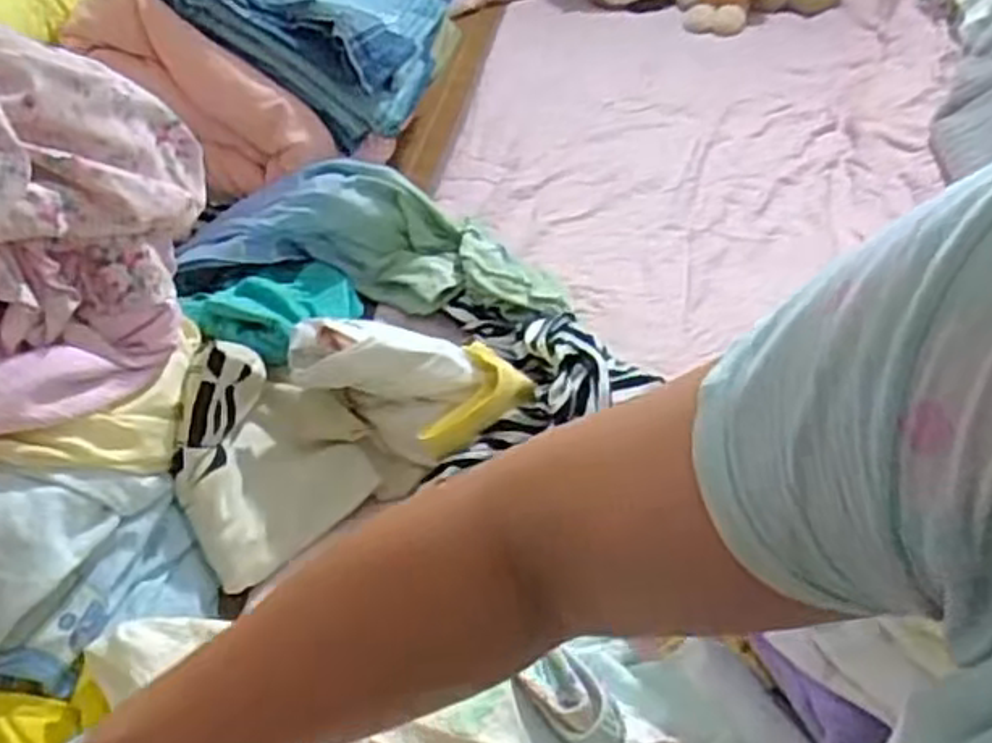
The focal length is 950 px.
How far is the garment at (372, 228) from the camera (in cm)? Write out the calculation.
Edge pixels: (177, 258), (570, 301)
Actual span ≈ 37.1 cm
Span in the image = √((570 − 177)² + (301 − 258)²) = 395 px
Distance = focal length × actual span / span in the image = 950 × 37.1 / 395 = 89.2 cm
